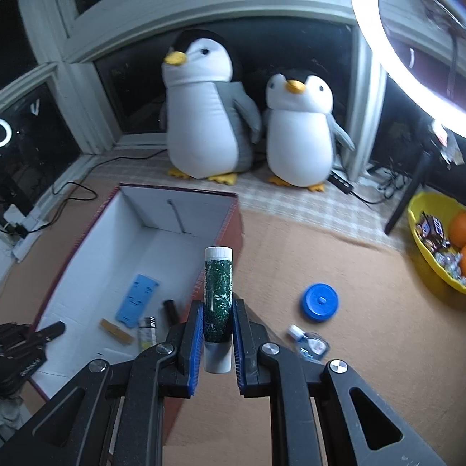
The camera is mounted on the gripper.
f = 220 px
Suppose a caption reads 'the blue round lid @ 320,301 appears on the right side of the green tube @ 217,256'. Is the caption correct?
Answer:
Yes.
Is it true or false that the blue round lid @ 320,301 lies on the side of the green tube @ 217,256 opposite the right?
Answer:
False.
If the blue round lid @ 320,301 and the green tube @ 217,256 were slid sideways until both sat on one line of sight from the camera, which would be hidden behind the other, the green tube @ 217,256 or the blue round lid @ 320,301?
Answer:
The blue round lid.
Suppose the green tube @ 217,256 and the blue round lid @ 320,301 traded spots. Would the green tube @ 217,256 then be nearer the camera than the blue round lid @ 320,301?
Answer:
No.
